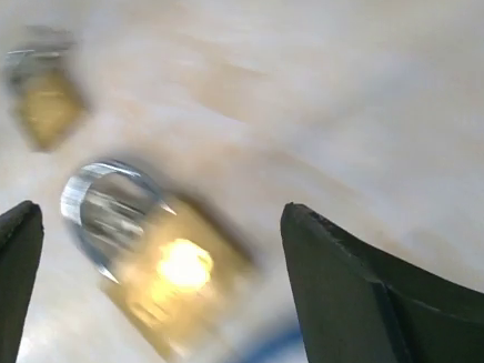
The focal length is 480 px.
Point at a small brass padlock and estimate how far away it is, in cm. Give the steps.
Location: (49, 108)
Edges: (33, 27), (55, 146)
Span in pixels = √((55 - 33)² + (146 - 27)²) = 121 px
True span ≈ 7.0 cm
Distance from the camera = focal length · true span / span in pixels = 480 · 7.0 / 121 = 27.8 cm
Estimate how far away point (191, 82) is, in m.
0.23
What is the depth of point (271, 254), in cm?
21.8
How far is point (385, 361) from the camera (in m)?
0.08
